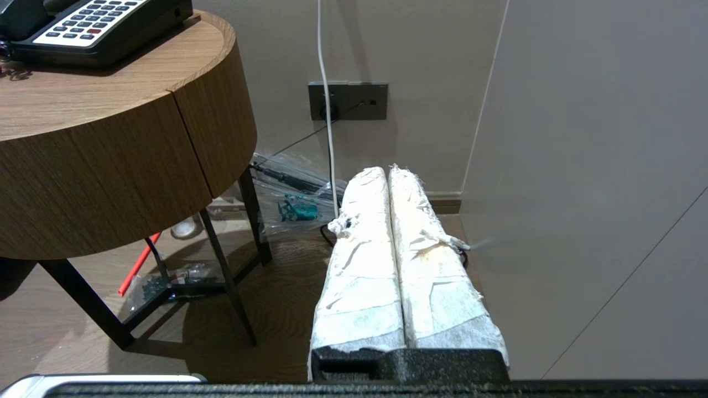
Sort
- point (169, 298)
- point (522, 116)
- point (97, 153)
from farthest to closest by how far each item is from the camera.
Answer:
point (169, 298) → point (522, 116) → point (97, 153)

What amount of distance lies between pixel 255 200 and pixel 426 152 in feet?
1.40

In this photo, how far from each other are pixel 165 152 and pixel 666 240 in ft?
1.68

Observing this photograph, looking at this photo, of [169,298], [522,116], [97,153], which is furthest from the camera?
[169,298]

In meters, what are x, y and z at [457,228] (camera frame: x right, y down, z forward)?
(0.279, 0.070, 0.975)

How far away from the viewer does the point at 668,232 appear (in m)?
0.33

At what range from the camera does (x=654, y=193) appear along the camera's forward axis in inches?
13.60

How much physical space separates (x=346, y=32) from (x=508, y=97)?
332 millimetres

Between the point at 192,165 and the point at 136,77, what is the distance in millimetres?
110

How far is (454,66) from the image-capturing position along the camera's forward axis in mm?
732

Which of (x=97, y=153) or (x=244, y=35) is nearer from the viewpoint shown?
(x=97, y=153)

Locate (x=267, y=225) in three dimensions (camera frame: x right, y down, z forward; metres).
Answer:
(-0.206, 0.053, 0.840)

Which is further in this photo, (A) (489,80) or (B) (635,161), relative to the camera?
(A) (489,80)

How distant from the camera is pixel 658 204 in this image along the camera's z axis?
34.2 centimetres

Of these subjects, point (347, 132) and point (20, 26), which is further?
point (347, 132)

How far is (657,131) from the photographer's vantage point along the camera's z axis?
13.39 inches

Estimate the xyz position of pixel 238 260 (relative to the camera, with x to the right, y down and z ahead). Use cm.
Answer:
(-30.0, 14.9, 91.6)

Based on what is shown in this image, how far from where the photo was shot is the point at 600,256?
1.390 ft

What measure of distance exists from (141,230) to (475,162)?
703mm

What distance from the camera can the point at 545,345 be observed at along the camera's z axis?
1.820ft

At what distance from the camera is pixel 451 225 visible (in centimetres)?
98.7

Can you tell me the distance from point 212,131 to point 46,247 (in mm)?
215

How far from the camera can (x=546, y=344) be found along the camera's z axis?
551mm
